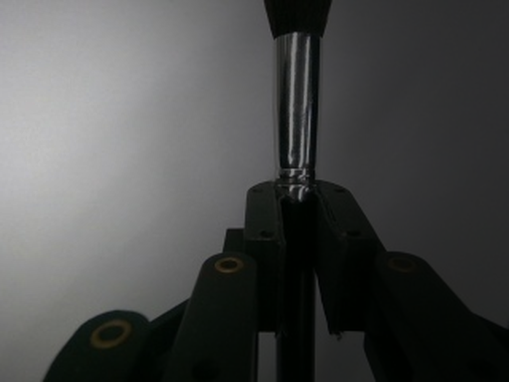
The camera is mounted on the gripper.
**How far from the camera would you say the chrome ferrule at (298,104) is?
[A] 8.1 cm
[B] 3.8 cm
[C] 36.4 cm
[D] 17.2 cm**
[A]

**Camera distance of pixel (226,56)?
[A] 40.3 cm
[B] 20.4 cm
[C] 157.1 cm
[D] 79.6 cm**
[B]

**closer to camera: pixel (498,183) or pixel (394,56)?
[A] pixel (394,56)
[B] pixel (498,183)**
[B]

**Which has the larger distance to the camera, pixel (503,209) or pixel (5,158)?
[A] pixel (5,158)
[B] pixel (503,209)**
[A]

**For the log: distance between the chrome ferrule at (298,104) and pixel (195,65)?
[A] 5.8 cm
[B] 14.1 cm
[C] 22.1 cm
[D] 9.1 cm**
[B]

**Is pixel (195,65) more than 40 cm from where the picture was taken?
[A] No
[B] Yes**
[A]

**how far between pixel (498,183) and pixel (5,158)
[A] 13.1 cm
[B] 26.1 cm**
[B]

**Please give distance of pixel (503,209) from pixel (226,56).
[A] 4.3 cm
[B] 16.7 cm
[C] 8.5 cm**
[B]

